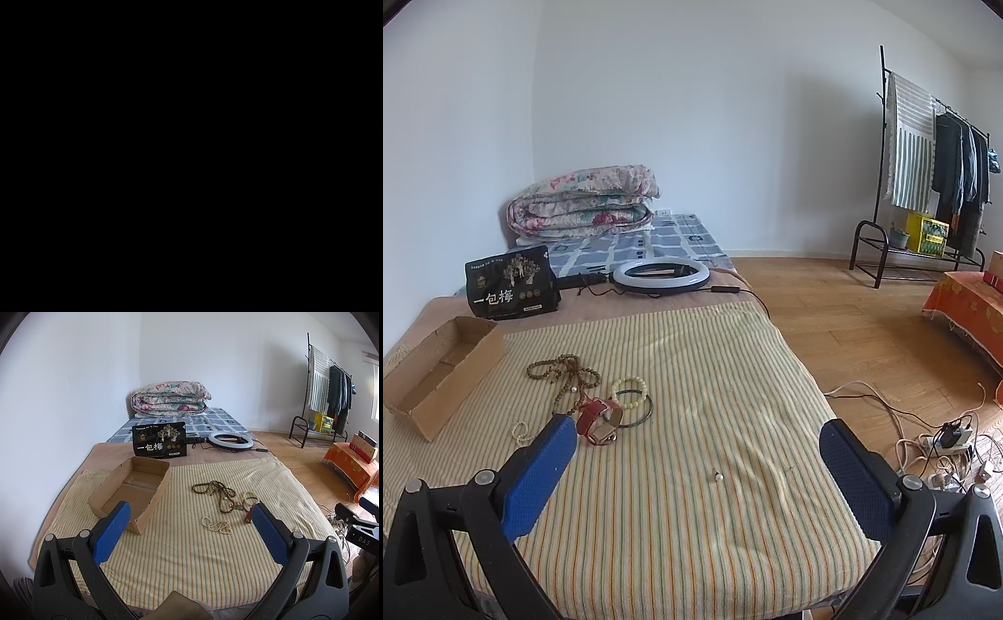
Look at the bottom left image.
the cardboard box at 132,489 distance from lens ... 44.7 centimetres
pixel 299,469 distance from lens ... 113.0 centimetres
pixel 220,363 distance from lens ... 147.2 centimetres
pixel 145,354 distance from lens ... 133.9 centimetres
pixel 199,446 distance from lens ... 74.3 centimetres
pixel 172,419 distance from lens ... 123.2 centimetres
